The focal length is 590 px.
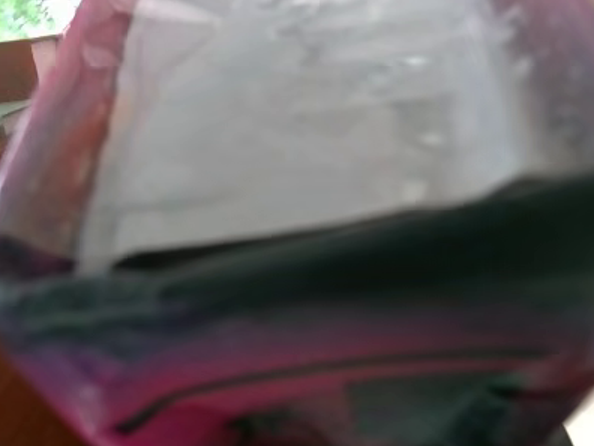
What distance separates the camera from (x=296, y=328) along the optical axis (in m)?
0.049

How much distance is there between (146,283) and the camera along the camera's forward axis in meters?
0.048

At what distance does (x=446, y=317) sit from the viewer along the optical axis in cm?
5.1

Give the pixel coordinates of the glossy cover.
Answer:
(317, 83)

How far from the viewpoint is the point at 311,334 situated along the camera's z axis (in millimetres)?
50

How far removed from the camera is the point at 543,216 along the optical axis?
0.176ft

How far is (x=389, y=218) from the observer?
4.9 centimetres

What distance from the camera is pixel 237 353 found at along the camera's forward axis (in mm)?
50

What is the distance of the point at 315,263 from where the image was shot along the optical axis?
0.048 metres

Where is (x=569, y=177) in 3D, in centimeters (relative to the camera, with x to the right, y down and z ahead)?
(2.5, -0.4, 5.6)

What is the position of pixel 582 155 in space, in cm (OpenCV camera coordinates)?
(2.9, -0.7, 6.0)

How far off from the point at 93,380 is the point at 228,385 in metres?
0.012
